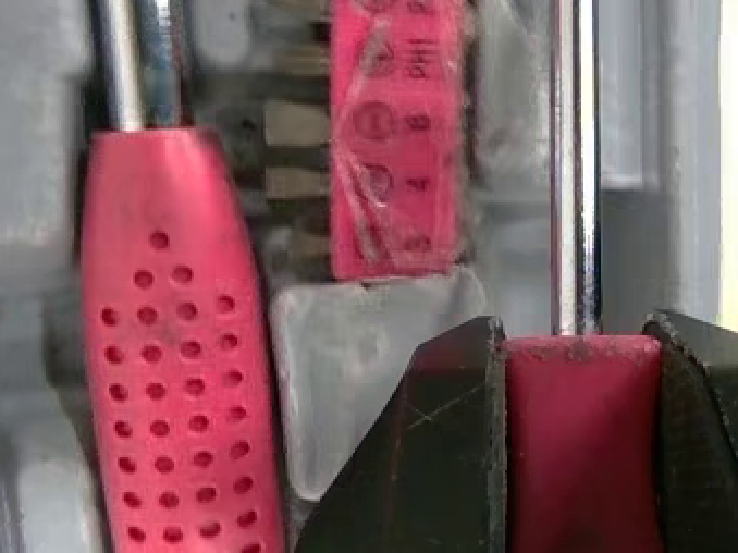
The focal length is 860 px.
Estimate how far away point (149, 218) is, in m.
0.105
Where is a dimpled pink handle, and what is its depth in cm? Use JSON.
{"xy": [173, 295], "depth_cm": 10.6}
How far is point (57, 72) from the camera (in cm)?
10.3
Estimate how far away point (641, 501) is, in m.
0.084
